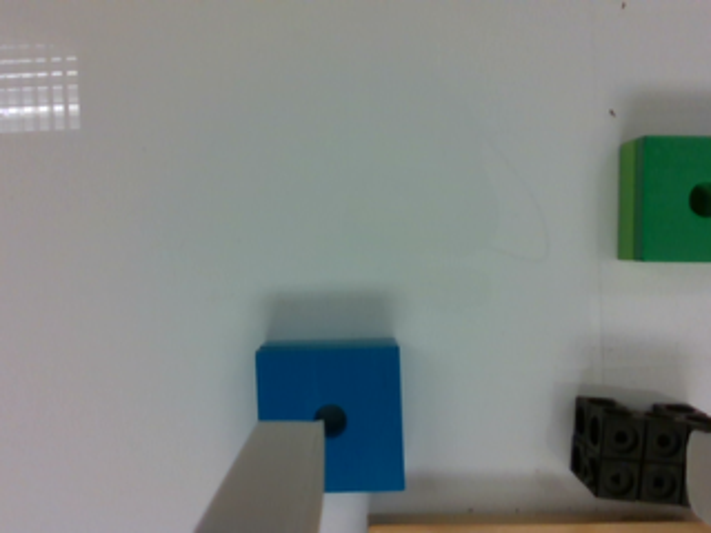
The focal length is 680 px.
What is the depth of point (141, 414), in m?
0.351
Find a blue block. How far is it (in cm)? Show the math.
Position in the image: (303, 376)
Endpoints: (327, 343), (332, 492)
Span in the image = √((332 − 327)² + (492 − 343)²) = 149 px
True span ≈ 7.0 cm
Distance = focal length × true span ÷ span in the image = 680 × 7.0 ÷ 149 = 31.9 cm
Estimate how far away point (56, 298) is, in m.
0.348
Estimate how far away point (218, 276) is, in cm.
34.8
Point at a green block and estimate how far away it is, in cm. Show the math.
Position in the image: (665, 172)
Endpoints: (664, 136), (664, 260)
Span in the image = 260 − 136 = 124 px
True span ≈ 5.8 cm
Distance = focal length × true span ÷ span in the image = 680 × 5.8 ÷ 124 = 31.8 cm
